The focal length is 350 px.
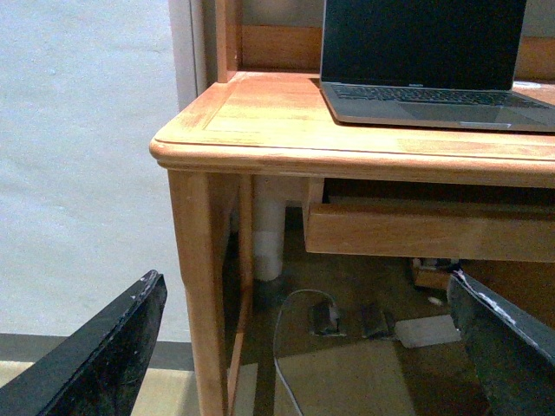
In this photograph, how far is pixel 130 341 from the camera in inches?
3.17

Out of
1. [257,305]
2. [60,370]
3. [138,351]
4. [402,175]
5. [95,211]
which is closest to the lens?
[60,370]

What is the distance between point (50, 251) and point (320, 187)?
0.648 m

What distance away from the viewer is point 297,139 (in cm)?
32.3

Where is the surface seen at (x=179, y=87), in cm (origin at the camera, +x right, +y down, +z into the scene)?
(-15.9, -20.6, 56.4)

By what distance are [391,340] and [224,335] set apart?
29.24 inches

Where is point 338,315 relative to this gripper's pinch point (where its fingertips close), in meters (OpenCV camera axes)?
(0.187, 0.305, 1.003)

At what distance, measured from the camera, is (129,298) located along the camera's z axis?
0.085 metres

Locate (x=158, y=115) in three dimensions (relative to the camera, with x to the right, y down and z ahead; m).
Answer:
(-0.200, -0.164, 0.581)

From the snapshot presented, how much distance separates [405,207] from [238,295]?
78.3cm

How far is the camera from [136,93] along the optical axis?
1.847ft

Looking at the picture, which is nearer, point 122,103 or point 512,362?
point 512,362

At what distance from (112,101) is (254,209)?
0.467 m

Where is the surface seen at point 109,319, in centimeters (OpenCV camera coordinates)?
(-3.8, 2.4, 7.7)

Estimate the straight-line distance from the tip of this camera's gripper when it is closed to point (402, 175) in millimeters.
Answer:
232

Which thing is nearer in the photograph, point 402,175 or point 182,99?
point 402,175

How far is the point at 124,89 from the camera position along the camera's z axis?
1.837 ft

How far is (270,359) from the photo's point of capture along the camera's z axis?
0.969 m

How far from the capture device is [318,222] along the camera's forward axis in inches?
13.49

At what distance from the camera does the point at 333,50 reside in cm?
53.3

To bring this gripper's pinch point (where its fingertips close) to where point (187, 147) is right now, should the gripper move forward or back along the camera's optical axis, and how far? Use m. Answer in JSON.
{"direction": "forward", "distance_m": 0.204}

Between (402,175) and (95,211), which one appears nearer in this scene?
(402,175)

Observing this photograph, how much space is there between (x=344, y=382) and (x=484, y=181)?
2.557 ft

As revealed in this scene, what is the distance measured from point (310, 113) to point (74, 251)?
587mm

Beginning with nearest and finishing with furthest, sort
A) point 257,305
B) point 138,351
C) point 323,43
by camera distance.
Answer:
1. point 138,351
2. point 323,43
3. point 257,305

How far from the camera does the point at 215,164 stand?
0.307 metres

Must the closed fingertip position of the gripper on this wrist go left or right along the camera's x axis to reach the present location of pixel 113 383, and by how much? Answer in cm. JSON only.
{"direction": "left", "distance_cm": 4.5}
